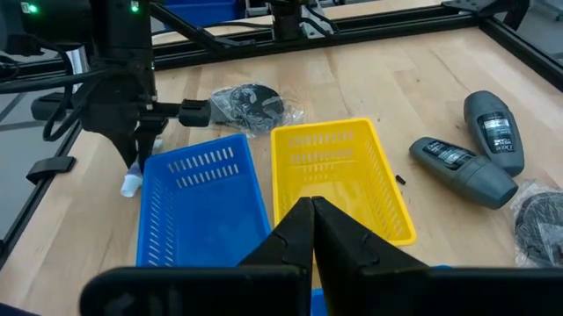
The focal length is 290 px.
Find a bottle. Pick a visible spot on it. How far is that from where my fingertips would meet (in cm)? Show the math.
Where the fingertips would meet: pixel (311, 208), depth: about 10.9 cm
Bottle: pixel (468, 172), depth: about 28.1 cm
Forward = object depth - fingertip depth = 28.1 - 10.9 = 17.2 cm
Right of the fingertips: about 17.3 cm
Down from the fingertips: about -0.7 cm
Distance = sqrt(forward^2 + right^2 + down^2) = sqrt(17.2^2 + 17.3^2 + (-0.7)^2) = 24.4 cm
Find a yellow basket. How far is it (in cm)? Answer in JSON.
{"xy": [329, 161], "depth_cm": 34.9}
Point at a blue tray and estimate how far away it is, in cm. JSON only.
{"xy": [204, 226], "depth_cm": 31.4}
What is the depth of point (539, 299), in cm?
3.5
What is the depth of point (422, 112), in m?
0.402
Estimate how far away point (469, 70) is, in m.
0.456
